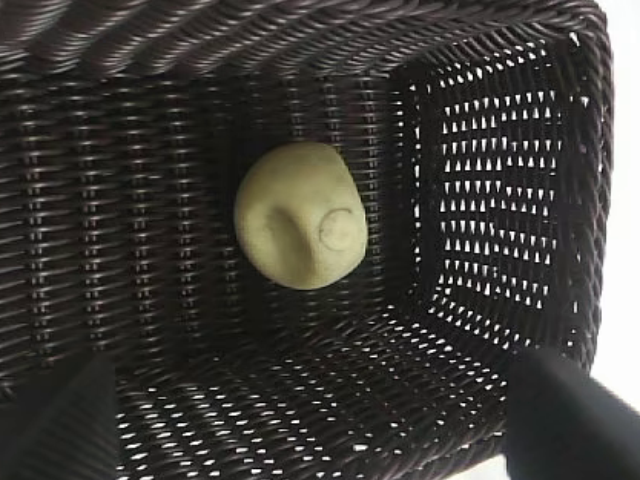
- The spot at (209, 19) to the spot at (232, 131), how far? Measure in centimetres. Format: JSON
- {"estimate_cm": 11.0}
- The spot at (88, 477) to the spot at (475, 141), how far? Measure in centimetres. Format: JSON
- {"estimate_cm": 30.1}
- The spot at (531, 95) to the spot at (103, 203), how far? Measure in centimetres. Format: JSON
- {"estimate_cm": 18.8}
